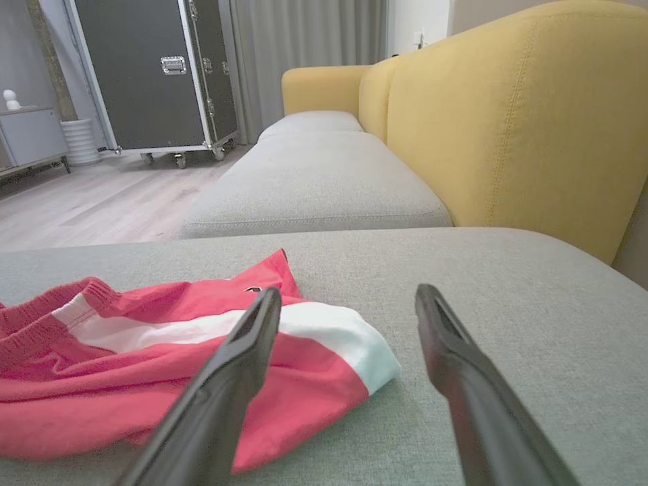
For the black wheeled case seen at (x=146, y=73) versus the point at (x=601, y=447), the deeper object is the black wheeled case seen at (x=146, y=73).
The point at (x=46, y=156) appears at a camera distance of 251 cm.
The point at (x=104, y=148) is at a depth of 340 cm.
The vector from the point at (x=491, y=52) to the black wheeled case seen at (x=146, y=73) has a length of 250 cm.
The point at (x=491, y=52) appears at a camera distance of 59 cm.
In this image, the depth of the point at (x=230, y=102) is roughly 321 cm.
